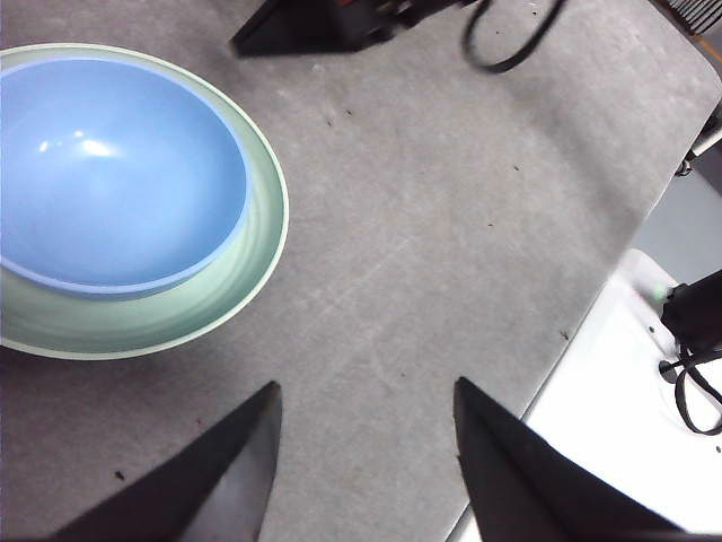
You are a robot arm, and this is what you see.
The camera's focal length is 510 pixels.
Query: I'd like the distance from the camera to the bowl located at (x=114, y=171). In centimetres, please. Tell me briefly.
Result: Measured from the camera, the bowl located at (x=114, y=171) is 29.5 cm away.
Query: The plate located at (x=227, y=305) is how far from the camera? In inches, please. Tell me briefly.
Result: From where the picture was taken, the plate located at (x=227, y=305) is about 10.5 in away.
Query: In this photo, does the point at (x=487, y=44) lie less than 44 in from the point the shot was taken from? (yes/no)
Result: Yes
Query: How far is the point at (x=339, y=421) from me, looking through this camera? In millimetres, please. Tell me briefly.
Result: The distance between the lens and the point at (x=339, y=421) is 303 mm.
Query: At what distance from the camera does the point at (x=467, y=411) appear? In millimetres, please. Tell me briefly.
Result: In camera coordinates, the point at (x=467, y=411) has a depth of 105 mm.
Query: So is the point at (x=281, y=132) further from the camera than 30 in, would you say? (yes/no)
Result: No
